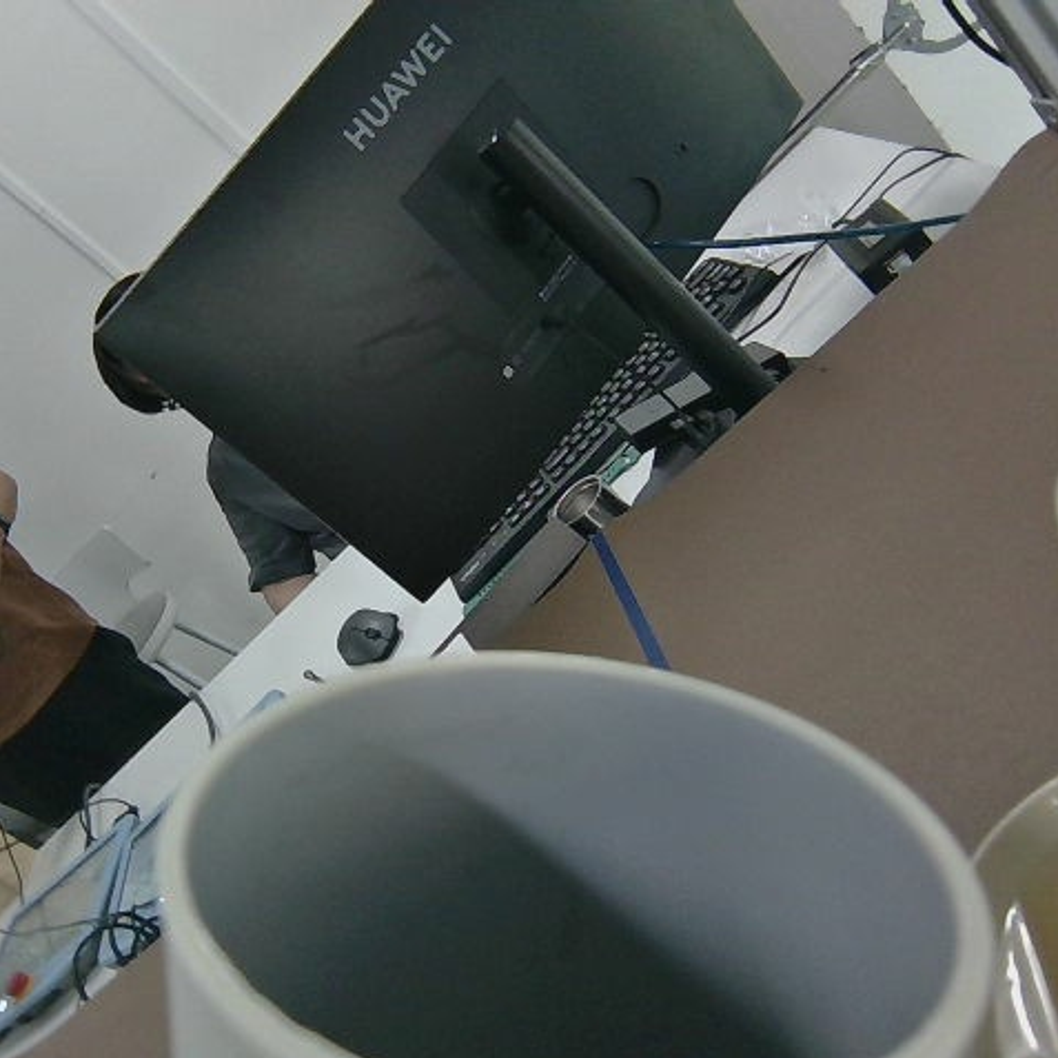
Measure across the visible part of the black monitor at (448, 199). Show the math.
Physical size ≈ 31.6 cm
Edge pixels: (305, 84), (633, 349)
Size in pixels = √((633 − 305)² + (349 − 84)²) = 422 px
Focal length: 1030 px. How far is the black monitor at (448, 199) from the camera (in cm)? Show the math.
Depth = focal length × physical size ÷ size in pixels = 1030 × 31.6 ÷ 422 = 77.1 cm
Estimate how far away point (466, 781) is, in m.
0.152
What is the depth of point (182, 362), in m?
0.696
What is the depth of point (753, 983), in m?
0.144
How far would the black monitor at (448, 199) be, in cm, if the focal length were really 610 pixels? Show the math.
Depth = focal length × physical size ÷ size in pixels = 610 × 31.6 ÷ 422 = 45.7 cm
